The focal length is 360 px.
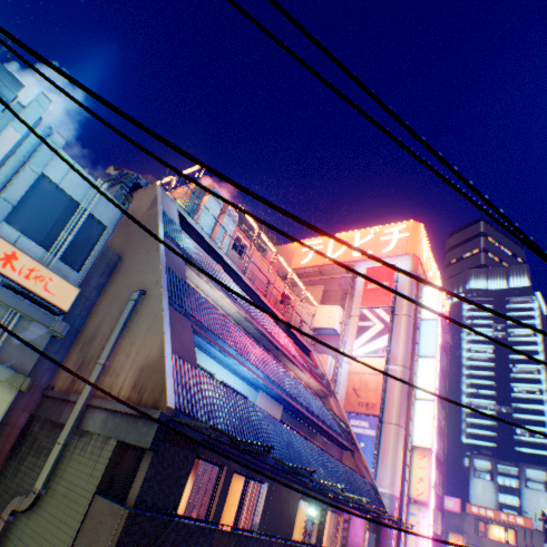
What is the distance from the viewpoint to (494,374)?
7274 centimetres

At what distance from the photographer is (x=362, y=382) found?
27221mm

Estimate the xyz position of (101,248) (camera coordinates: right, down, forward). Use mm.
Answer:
(-4684, -648, 9423)

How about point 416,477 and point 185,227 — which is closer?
point 185,227

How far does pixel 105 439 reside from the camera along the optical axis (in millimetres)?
7682

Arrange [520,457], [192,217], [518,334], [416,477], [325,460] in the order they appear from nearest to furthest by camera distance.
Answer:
[325,460] < [192,217] < [416,477] < [520,457] < [518,334]

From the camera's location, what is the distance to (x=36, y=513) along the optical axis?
7.34m

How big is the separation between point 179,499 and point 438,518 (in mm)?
34033

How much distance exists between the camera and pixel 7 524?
7.33 metres

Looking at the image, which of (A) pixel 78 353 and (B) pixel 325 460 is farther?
(B) pixel 325 460

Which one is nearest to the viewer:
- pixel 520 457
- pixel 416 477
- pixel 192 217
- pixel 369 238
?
pixel 192 217

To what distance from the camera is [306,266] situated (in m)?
38.9

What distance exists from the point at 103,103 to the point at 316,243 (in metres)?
38.3

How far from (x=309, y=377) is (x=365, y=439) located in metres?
7.45

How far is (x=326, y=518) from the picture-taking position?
16959 mm

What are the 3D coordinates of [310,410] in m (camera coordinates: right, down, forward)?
(1.75, 6.71, 17.08)

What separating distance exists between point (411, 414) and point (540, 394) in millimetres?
55772

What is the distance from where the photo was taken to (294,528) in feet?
47.5

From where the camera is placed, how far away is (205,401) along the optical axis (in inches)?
354

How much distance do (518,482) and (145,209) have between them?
7567cm

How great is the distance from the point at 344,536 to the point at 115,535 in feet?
50.4

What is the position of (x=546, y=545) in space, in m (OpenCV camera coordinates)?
(27.27, 27.40, 36.09)

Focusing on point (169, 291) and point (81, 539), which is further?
point (169, 291)
